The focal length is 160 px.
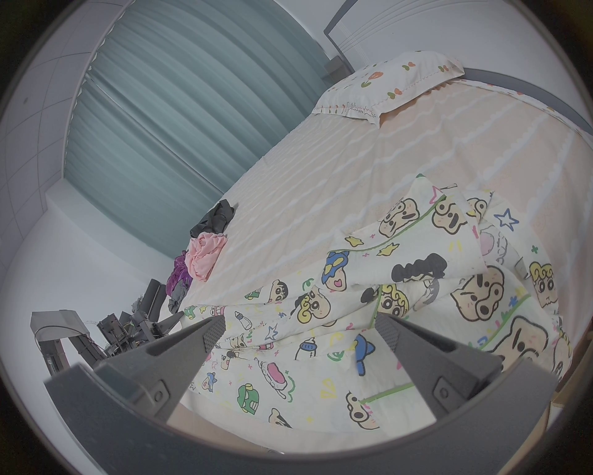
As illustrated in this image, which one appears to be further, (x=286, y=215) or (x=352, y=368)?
(x=286, y=215)

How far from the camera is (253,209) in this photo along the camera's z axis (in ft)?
1.839

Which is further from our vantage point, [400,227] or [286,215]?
[286,215]

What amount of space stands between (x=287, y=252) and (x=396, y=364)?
0.242 meters

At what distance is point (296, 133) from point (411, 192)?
0.933m

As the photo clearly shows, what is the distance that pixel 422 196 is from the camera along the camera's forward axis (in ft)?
0.434

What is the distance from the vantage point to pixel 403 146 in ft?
0.782

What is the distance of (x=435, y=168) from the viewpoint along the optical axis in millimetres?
174

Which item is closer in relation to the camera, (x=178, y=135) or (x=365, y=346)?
(x=365, y=346)

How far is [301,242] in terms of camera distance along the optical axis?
289mm

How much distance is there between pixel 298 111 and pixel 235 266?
145.5cm

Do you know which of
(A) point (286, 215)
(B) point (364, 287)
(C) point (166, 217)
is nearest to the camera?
(B) point (364, 287)

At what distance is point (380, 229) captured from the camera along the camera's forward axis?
17.8cm

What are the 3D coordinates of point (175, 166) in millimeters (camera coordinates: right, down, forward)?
(-1269, -747, 1342)

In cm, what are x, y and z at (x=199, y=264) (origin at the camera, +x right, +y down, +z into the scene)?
(-33.8, 9.2, 50.5)

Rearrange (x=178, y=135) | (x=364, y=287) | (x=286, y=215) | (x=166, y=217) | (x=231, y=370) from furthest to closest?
(x=166, y=217) > (x=178, y=135) > (x=286, y=215) > (x=231, y=370) > (x=364, y=287)

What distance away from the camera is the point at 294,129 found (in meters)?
1.003

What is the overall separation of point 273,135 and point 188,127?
0.822m

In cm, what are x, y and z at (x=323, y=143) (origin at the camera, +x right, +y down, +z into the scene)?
(9.1, -32.0, 49.1)

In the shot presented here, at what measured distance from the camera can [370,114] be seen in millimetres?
326

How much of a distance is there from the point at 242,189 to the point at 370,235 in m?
0.903

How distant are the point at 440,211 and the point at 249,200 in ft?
2.180

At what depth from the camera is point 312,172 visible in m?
0.415
